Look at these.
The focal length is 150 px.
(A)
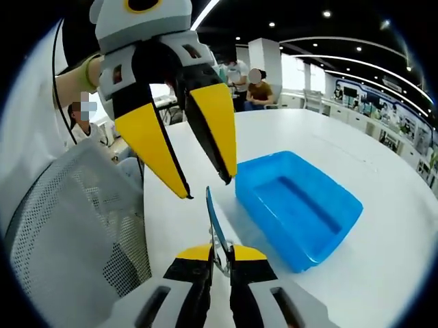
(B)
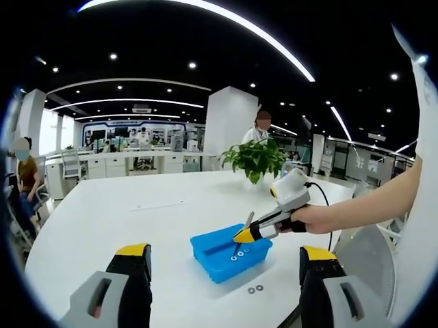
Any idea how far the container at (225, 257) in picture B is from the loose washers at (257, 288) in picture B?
around 0.117 metres
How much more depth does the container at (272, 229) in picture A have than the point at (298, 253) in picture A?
around 0.041 metres
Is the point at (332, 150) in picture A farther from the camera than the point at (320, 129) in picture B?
no
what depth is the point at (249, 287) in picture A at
around 0.049 metres
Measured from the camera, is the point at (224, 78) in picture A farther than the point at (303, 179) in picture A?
yes
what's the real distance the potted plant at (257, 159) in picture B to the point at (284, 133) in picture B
around 4.995 metres
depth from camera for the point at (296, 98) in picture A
around 2.509 metres
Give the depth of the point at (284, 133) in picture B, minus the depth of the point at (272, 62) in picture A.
2.175 metres
